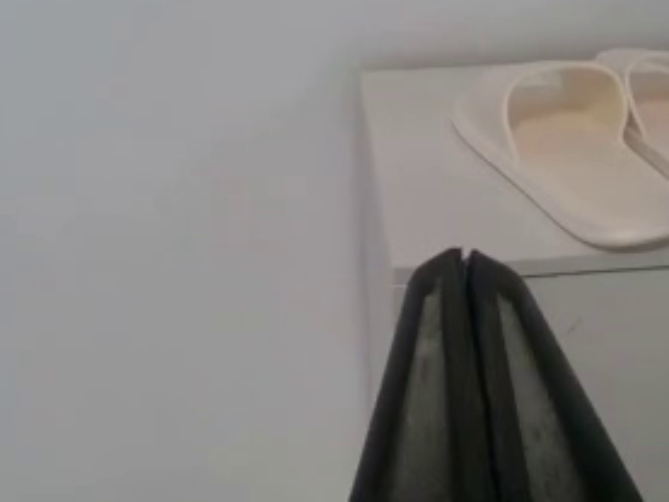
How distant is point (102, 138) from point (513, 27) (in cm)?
29.0

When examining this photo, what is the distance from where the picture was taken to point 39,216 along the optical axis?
58.6 centimetres

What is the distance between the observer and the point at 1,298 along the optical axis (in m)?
0.619

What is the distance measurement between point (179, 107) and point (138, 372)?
0.234 m

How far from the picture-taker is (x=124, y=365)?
657mm

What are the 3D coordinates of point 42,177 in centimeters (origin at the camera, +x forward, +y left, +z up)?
(57.2, 20.2, 5.1)

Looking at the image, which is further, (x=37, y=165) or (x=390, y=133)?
(x=37, y=165)

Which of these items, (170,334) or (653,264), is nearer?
(653,264)

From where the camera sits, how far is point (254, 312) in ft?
2.084

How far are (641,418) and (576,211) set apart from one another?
121 millimetres

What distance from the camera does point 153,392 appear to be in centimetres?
67.3

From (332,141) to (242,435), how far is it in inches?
11.33

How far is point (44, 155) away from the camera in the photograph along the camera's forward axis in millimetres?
564

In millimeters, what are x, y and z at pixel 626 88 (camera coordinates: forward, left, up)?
(395, -149, 83)

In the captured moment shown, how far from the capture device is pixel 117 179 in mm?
576

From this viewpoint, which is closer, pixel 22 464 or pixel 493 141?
pixel 493 141

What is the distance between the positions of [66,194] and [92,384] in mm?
174

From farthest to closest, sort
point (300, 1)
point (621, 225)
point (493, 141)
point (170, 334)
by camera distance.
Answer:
point (170, 334) → point (300, 1) → point (493, 141) → point (621, 225)

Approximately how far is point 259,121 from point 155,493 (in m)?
0.379

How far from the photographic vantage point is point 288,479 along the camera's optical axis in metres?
0.735

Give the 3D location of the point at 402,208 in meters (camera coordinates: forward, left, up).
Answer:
(0.363, -0.032, 0.019)

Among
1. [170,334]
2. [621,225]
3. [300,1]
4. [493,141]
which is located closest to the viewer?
[621,225]

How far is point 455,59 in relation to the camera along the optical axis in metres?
0.547
